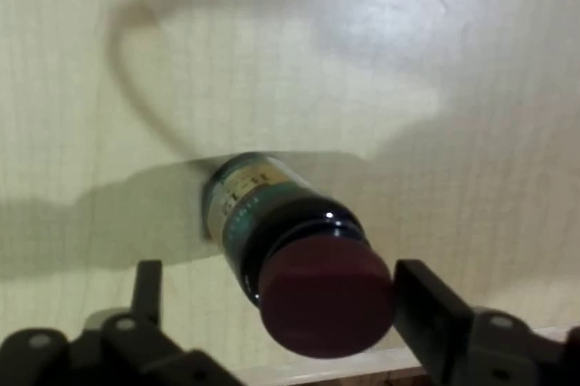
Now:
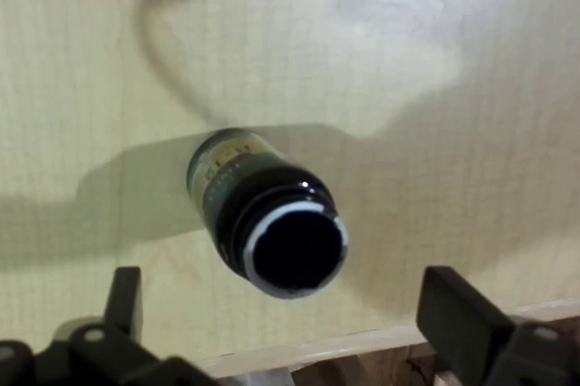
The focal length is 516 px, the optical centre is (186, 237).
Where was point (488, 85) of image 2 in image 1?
[487, 97]
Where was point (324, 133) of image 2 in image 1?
[315, 141]
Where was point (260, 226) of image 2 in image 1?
moved
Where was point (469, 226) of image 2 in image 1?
[463, 245]
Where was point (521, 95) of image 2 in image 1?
[521, 110]
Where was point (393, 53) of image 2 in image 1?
[391, 58]
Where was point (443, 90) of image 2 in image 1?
[441, 100]
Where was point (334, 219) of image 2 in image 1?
moved
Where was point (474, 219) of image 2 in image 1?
[468, 239]
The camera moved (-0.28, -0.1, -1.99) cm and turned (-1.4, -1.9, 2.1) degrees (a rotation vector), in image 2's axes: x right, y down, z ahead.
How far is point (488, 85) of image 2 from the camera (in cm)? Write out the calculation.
Match in image 1: (487, 97)
Lens distortion: small
With the camera's turn undone = (487, 97) rotated by (1.4, 1.9, -2.1) degrees = (507, 69)
Disparity in x = 507 - 488 = 19 px
Pixels from centre = 507 - 186 = 321 px
Depth = (focal length * move right - pixels from centre * move ahead) / disparity = (516 * (-0.28) - 321 * (-1.99)) / 19 = (-144.48 - (-638.79)) / 19 = 494.31 / 19 = 26.0 cm
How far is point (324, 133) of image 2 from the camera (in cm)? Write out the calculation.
Match in image 1: (315, 141)
Lens distortion: small
With the camera's turn undone = (315, 141) rotated by (1.4, 1.9, -2.1) degrees = (330, 122)
Disparity in y = 122 - 133 = -11 px
Pixels from centre = 122 - 237 = -115 px
Depth = (focal length * move down - pixels from centre * move ahead) / disparity = (516 * (-0.1) - (-115) * (-1.99)) / (-11) = (-51.6 - 228.85) / (-11) = -280.45 / (-11) = 25.5 cm
